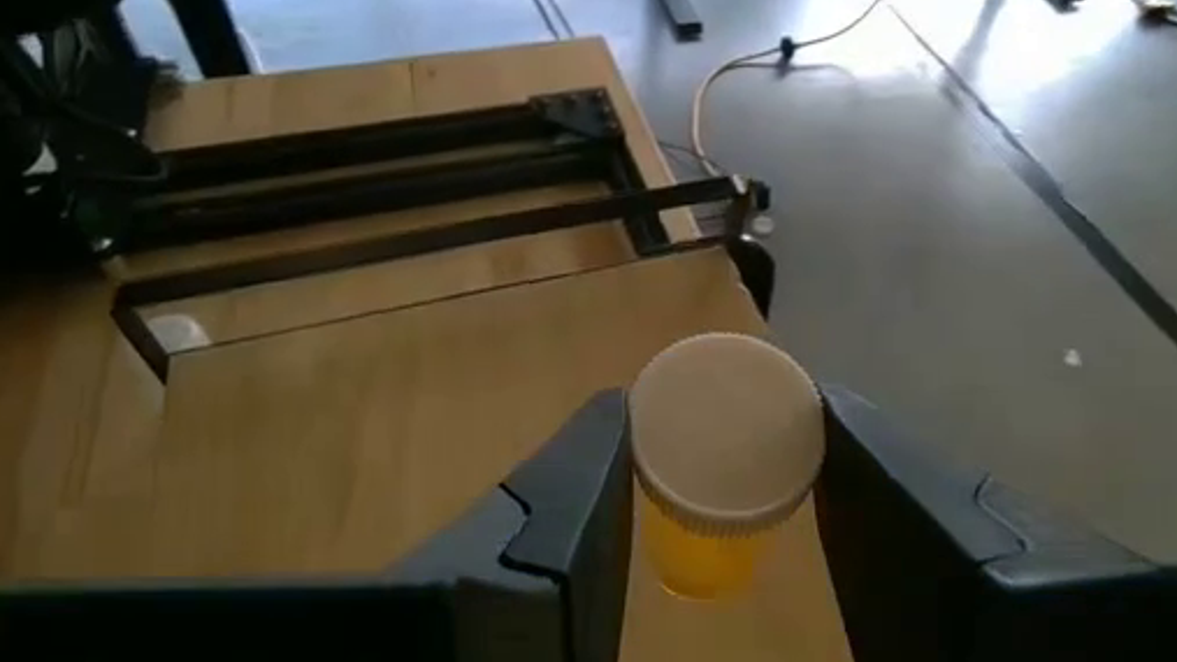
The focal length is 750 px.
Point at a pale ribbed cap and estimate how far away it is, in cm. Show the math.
Location: (720, 403)
Endpoints: (725, 335), (725, 535)
Size in the image = 535 - 335 = 200 px
Physical size ≈ 2.6 cm
Depth = focal length × physical size / size in the image = 750 × 2.6 / 200 = 9.8 cm
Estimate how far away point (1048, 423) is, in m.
1.418
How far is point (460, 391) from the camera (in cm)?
24.0
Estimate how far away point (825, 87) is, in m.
2.106
